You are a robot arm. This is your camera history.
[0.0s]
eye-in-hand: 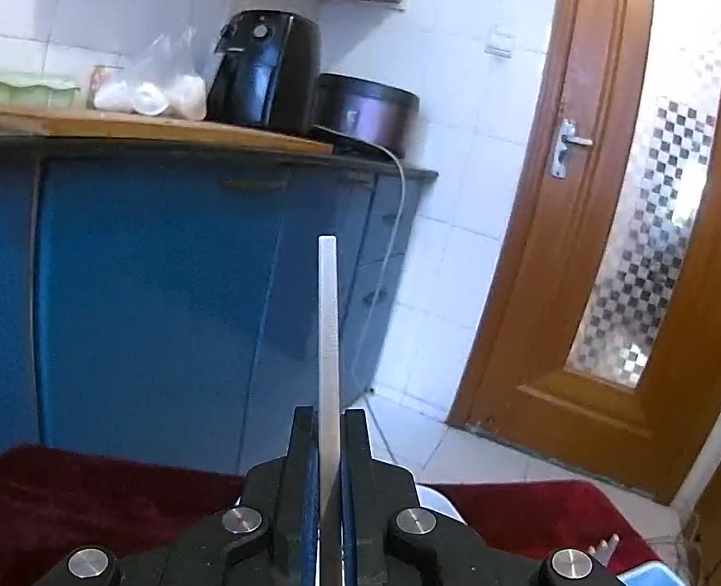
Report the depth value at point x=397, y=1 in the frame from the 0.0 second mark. 1.42 m
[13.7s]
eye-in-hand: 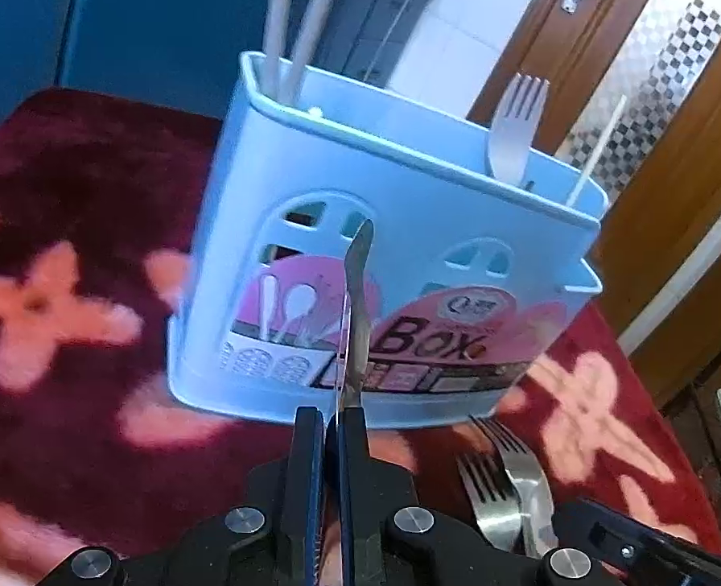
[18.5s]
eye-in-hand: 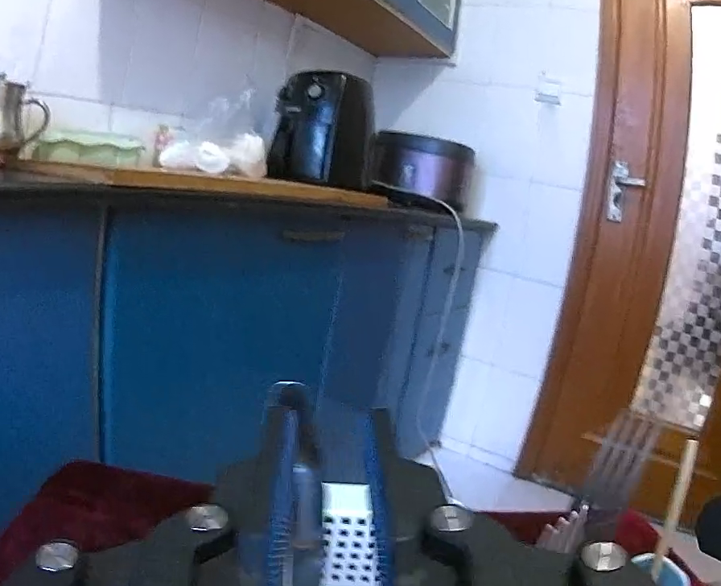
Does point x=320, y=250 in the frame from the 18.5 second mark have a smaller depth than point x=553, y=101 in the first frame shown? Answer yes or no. yes
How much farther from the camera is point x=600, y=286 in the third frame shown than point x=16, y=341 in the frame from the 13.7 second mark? 1.19 m
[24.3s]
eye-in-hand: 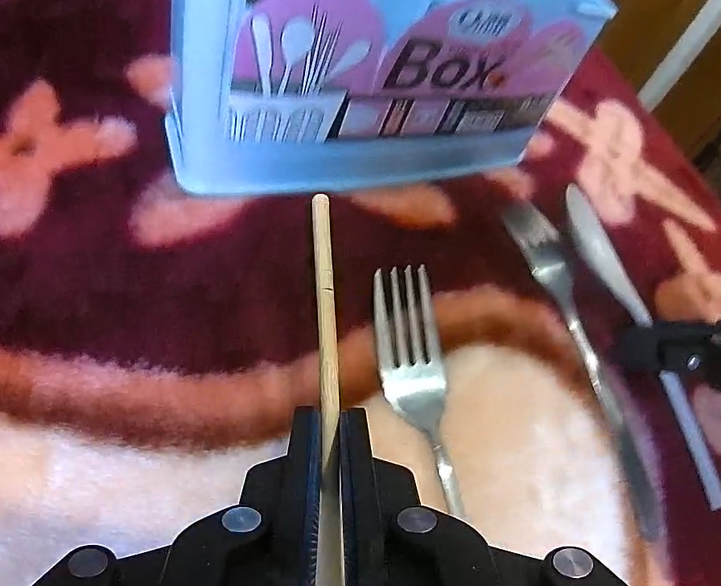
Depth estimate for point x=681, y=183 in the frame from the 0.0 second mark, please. 1.22 m
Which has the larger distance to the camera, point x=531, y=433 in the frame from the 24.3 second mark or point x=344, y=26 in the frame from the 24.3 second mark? point x=531, y=433 in the frame from the 24.3 second mark
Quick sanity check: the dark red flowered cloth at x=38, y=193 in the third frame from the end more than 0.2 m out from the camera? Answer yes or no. yes
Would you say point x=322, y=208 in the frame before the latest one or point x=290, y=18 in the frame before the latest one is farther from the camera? point x=290, y=18 in the frame before the latest one
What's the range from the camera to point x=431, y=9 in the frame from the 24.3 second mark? 0.15 m
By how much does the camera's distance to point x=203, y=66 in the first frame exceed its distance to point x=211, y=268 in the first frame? 0.18 m
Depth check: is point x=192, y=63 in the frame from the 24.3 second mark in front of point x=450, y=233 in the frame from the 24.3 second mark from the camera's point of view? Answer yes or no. yes
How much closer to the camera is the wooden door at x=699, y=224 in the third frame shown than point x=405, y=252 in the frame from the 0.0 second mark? 0.40 m
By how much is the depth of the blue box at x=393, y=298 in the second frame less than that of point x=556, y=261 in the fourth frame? 0.03 m
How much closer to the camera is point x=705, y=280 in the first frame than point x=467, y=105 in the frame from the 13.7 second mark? 0.29 m
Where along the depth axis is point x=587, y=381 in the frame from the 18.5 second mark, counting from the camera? 1.41 m
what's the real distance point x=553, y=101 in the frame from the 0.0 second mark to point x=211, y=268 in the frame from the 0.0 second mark 1.13 m
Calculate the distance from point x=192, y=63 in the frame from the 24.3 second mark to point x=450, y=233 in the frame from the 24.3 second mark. 0.13 m
